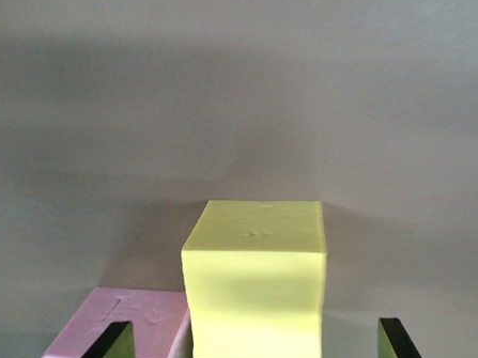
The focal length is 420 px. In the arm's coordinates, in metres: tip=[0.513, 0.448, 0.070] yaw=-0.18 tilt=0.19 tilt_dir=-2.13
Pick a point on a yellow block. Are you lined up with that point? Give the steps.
Yellow block: at (256, 280)
Spot straight below the gripper: (259, 309)
Offset right in the picture ~ -0.001 m
Offset up in the picture ~ 0.014 m
Picture right, in the arm's axes = (cos(yaw), sin(yaw)) = (cos(-0.18), sin(-0.18)) = (0.984, -0.179)
Picture up, in the arm's axes = (-sin(yaw), cos(yaw)) = (0.179, 0.984)
Move = offset right * picture right + offset up * picture up = -0.001 * (0.984, -0.179) + 0.014 * (0.179, 0.984) = (0.002, 0.014) m
Target = tip + move = (0.513, 0.448) + (0.002, 0.014) = (0.515, 0.462) m
Distance to move = sqrt(0.002**2 + 0.014**2) = 0.014 m
Lined up (within 0.02 m)? 0.014 < 0.02, so yes
